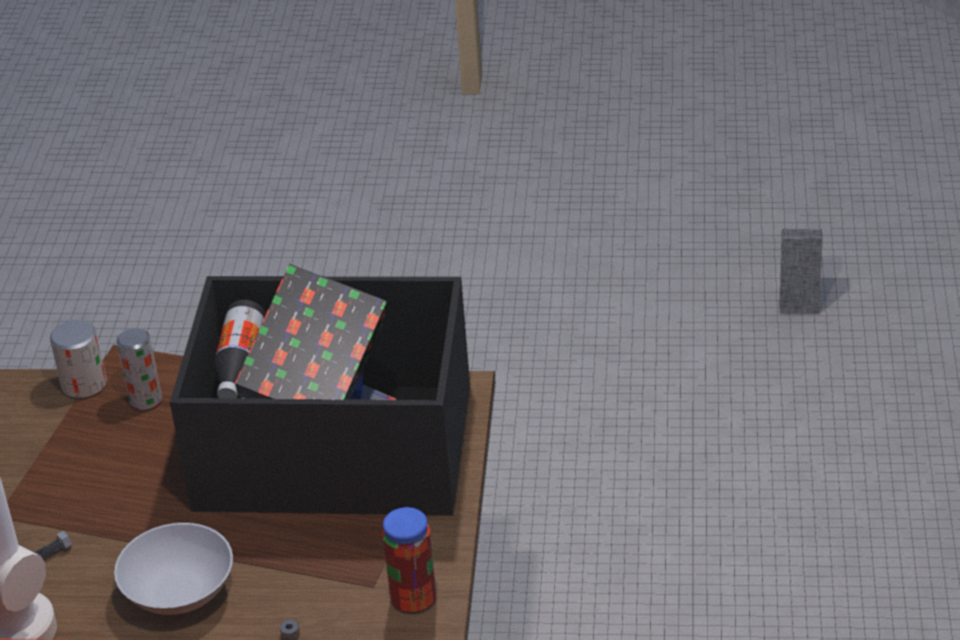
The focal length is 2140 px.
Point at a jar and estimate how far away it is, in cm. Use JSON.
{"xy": [409, 559], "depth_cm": 299.0}
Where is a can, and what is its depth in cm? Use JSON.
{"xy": [78, 358], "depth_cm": 341.8}
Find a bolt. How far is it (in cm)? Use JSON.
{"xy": [55, 545], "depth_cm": 318.9}
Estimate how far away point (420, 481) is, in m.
3.171
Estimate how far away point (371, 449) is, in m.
3.139
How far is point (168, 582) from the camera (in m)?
3.134
